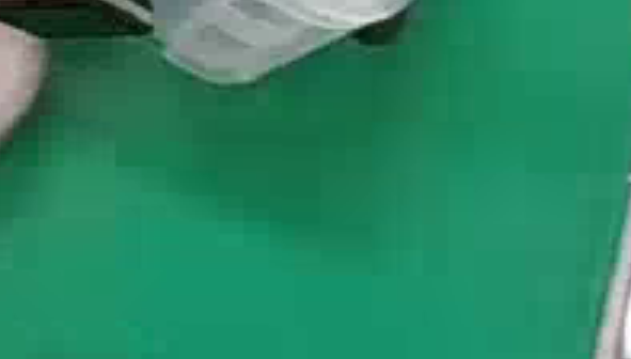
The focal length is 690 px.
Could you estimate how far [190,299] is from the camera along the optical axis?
1.175ft

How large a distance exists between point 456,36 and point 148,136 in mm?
210

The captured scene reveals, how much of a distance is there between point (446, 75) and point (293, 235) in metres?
0.151

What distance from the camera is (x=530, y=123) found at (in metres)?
0.475

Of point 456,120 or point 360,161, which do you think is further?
point 456,120

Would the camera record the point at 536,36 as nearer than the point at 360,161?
No

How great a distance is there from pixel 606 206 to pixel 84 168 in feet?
1.194

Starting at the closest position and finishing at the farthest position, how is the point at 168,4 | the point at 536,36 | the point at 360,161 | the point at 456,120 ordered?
the point at 168,4
the point at 360,161
the point at 456,120
the point at 536,36

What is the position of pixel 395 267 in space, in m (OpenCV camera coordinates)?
(0.049, 0.053, 0.413)

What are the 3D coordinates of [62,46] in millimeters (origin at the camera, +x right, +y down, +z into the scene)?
(-113, -61, 347)

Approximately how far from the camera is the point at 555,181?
0.481 metres

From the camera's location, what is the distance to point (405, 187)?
1.387 feet

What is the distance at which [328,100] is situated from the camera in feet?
1.329

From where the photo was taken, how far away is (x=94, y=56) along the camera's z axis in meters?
0.352

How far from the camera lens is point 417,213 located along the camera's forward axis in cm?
42.5

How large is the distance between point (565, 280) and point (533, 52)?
16.7cm

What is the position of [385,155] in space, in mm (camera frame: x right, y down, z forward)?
(44, -14, 419)

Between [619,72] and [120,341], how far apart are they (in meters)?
0.413

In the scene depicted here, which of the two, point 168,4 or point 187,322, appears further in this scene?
point 187,322

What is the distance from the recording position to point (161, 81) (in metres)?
0.365

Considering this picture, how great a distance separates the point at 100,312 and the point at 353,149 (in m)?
0.160

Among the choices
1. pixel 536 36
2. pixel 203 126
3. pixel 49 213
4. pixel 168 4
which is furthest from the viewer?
pixel 536 36

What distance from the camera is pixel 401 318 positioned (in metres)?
0.410
